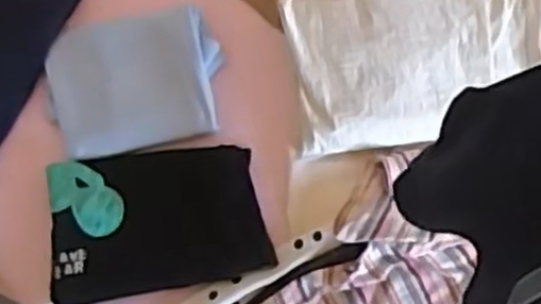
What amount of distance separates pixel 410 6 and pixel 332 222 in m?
0.27

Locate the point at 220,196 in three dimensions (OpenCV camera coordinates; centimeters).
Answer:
(-5.9, 5.2, 94.0)

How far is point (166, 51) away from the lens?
0.97m

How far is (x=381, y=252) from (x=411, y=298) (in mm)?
63

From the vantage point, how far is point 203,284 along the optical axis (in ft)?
2.99

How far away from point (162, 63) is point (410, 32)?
0.987 feet

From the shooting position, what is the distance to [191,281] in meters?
0.92

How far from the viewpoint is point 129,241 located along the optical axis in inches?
36.37

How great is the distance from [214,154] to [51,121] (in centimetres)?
20.2

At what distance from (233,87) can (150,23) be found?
0.425 feet

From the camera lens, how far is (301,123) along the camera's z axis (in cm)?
94.3

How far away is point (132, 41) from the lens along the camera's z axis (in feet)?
3.20

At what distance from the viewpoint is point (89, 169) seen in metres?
0.94

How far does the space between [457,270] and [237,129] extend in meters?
0.30

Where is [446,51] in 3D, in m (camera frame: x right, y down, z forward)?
(0.205, -0.117, 0.919)

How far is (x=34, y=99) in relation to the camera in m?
0.97

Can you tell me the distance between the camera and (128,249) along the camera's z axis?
0.92 m

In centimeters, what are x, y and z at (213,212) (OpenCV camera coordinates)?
(-6.7, 7.0, 93.5)
